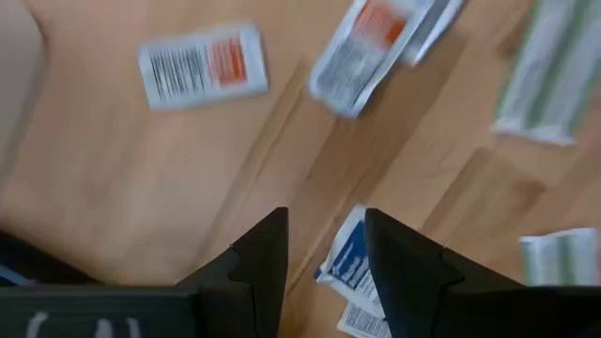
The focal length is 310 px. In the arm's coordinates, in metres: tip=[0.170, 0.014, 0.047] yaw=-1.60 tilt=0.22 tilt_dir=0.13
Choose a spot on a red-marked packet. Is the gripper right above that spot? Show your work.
Red-marked packet: pixel (201, 65)
Spot straight below the gripper: (325, 193)
Error right in the picture ≈ -0.065 m
Error up in the picture ≈ 0.069 m
Picture right, in the arm's axes = (cos(yaw), sin(yaw)) = (cos(-1.60), sin(-1.60)) = (-0.029, -1.000)
Picture up, in the arm's axes = (-sin(yaw), cos(yaw)) = (1.000, -0.029)
Move = error right × picture right + error up × picture up = -0.065 × (-0.029, -1.000) + 0.069 × (1.000, -0.029) = (0.071, 0.063) m
Target = tip + move = (0.170, 0.014) + (0.071, 0.063) = (0.241, 0.077) m
Distance to move = √(0.071² + 0.063²) = 0.095 m
Lined up (within 0.02 m)? 0.095 ≥ 0.02, so no
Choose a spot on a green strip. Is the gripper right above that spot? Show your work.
Green strip: pixel (551, 76)
Spot straight below the gripper: (325, 193)
Error right in the picture ≈ 0.116 m
Error up in the picture ≈ 0.061 m
Picture right, in the arm's axes = (cos(yaw), sin(yaw)) = (cos(-1.60), sin(-1.60)) = (-0.029, -1.000)
Picture up, in the arm's axes = (-sin(yaw), cos(yaw)) = (1.000, -0.029)
Move = error right × picture right + error up × picture up = 0.116 × (-0.029, -1.000) + 0.061 × (1.000, -0.029) = (0.058, -0.118) m
Target = tip + move = (0.170, 0.014) + (0.058, -0.118) = (0.228, -0.104) m
Distance to move = √(0.058² + (-0.118)²) = 0.131 m
Lined up (within 0.02 m)? 0.131 ≥ 0.02, so no
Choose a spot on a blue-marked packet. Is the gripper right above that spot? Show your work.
Blue-marked packet: pixel (350, 268)
Spot straight below the gripper: (325, 193)
Error right in the picture ≈ 0.015 m
Error up in the picture ≈ -0.047 m
Picture right, in the arm's axes = (cos(yaw), sin(yaw)) = (cos(-1.60), sin(-1.60)) = (-0.029, -1.000)
Picture up, in the arm's axes = (-sin(yaw), cos(yaw)) = (1.000, -0.029)
Move = error right × picture right + error up × picture up = 0.015 × (-0.029, -1.000) + (-0.047) × (1.000, -0.029) = (-0.047, -0.014) m
Target = tip + move = (0.170, 0.014) + (-0.047, -0.014) = (0.123, 0.000) m
Distance to move = √((-0.047)² + (-0.014)²) = 0.049 m
Lined up (within 0.02 m)? 0.049 ≥ 0.02, so no
